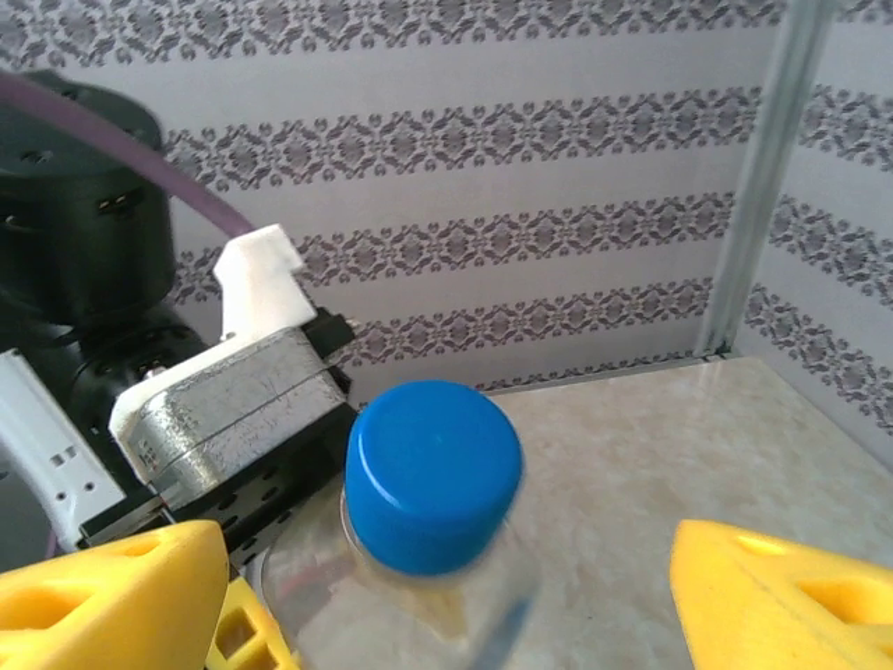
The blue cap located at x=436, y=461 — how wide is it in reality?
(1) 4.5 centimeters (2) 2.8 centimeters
2
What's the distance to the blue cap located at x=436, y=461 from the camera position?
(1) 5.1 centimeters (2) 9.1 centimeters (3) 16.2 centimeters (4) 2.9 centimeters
2
